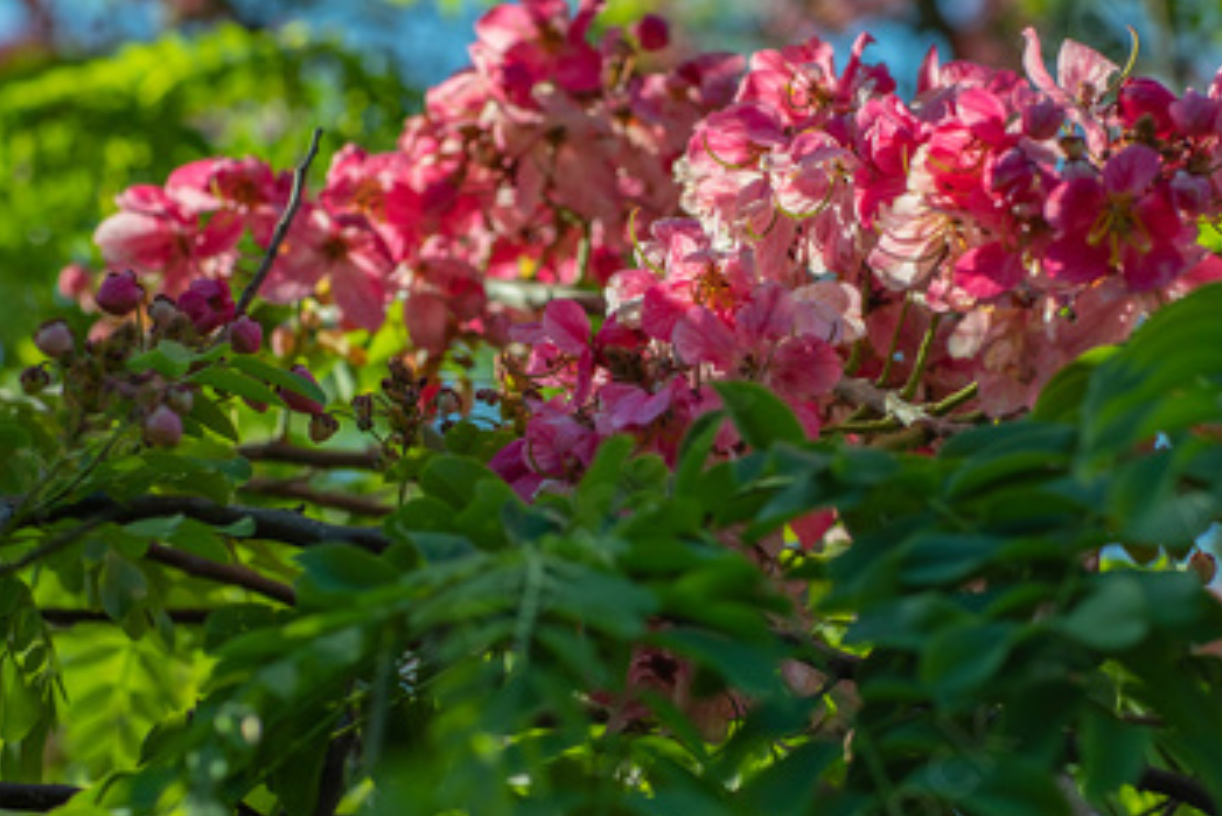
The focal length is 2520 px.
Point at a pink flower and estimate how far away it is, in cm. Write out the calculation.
Pixel: (166, 239)
Opposite edges: (99, 225), (232, 253)
Apparent size = √((232 - 99)² + (253 - 225)²) = 136 px
Physical size ≈ 5.1 cm
Depth = focal length · physical size / apparent size = 2520 · 5.1 / 136 = 94.5 cm
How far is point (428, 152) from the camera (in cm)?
97.8
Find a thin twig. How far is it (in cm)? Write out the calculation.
Pixel: (222, 520)
Opposite edges: (36, 516), (386, 537)
Apparent size = √((386 - 36)² + (537 - 516)²) = 351 px
Physical size ≈ 9.7 cm
Depth = focal length · physical size / apparent size = 2520 · 9.7 / 351 = 69.6 cm
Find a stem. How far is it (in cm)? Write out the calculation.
Pixel: (281, 225)
Opposite edges: (243, 313), (320, 131)
Apparent size = √((320 - 243)² + (313 - 131)²) = 198 px
Physical size ≈ 6.3 cm
Depth = focal length · physical size / apparent size = 2520 · 6.3 / 198 = 80.2 cm
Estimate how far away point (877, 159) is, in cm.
76.9
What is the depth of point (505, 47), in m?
0.972
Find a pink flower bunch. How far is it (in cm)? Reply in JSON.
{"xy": [919, 243], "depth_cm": 75.4}
